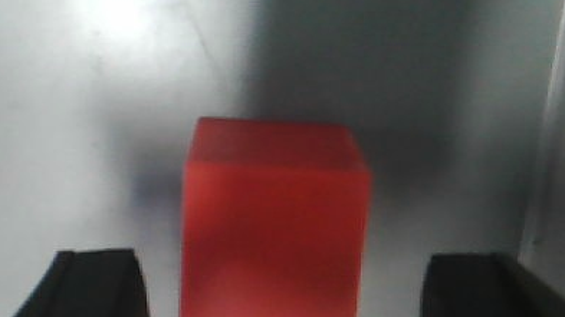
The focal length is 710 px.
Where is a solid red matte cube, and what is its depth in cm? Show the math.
Position in the image: (276, 198)
Edge pixels: (185, 224), (364, 232)
Apparent span = √((364 − 185)² + (232 − 224)²) = 179 px
Physical span ≈ 3.3 cm
Depth = focal length × physical span ÷ apparent span = 710 × 3.3 ÷ 179 = 13.1 cm
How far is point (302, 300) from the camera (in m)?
0.136
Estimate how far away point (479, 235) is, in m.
0.173
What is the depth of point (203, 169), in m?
0.131
